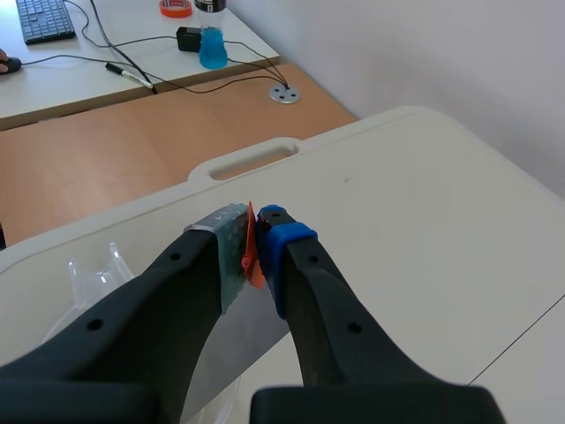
depth from camera for the handle located at (249, 231)
4.9 inches
The point at (427, 26) — depth?
22.3 inches
Camera distance of the point at (249, 18)?
39.4 inches
Work out whether the point at (169, 180) or the point at (453, 238) is the more distant one.
the point at (169, 180)
Is the point at (18, 228) nearer than 50 inches to the camera or not? Return a boolean.
true
Please compare the point at (387, 173) and the point at (304, 318) and say which is nearer to the camera.
the point at (304, 318)
